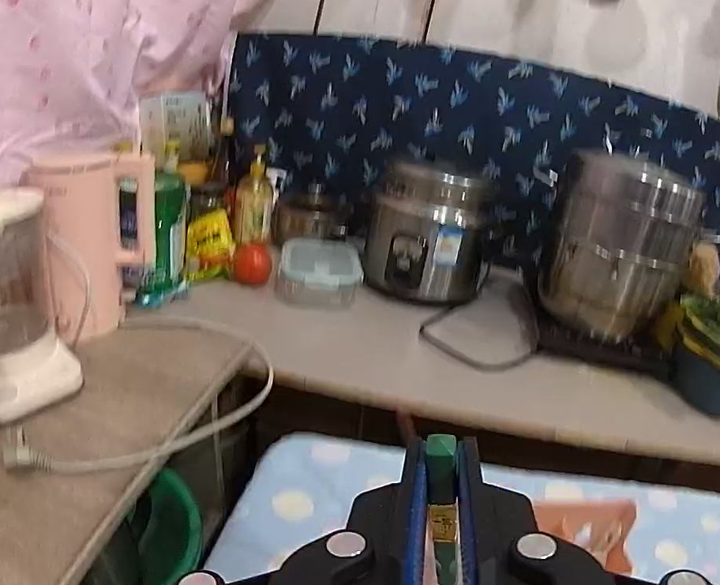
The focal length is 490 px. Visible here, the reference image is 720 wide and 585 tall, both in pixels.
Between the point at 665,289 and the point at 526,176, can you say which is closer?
the point at 665,289

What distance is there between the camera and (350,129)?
1149 mm

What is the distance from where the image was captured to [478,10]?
105.9 cm

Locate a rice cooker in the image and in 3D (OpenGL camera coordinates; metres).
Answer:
(429,241), at (0.126, 0.093, -0.879)

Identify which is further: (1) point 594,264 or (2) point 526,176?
(2) point 526,176

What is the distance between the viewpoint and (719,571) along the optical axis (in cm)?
39.5

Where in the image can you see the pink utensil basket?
(587, 526)

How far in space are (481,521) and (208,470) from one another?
0.772 m

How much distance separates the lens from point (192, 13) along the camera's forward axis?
0.881m

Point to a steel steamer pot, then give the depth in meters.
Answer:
(622,253), 0.727 meters

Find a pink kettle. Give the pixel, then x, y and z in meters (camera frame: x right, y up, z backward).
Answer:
(98, 241), at (-0.362, 0.073, -0.595)

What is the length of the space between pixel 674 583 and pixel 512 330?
88.6cm

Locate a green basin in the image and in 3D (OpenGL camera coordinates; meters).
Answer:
(155, 554), at (-0.341, -0.399, -0.640)

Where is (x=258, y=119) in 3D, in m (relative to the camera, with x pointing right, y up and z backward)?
(-0.274, 0.447, -1.193)

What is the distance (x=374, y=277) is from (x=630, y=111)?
2.346 feet

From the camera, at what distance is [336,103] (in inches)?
44.39

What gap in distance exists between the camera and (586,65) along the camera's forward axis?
3.433 ft

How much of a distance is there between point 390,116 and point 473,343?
594 mm

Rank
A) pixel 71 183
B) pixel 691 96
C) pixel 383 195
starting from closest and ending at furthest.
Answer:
1. pixel 71 183
2. pixel 383 195
3. pixel 691 96

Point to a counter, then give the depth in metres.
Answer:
(519, 380), 0.732 metres

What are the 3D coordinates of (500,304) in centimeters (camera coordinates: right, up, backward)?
(30.2, -2.4, -102.0)

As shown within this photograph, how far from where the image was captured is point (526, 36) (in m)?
1.057

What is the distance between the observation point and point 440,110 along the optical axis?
1067 millimetres
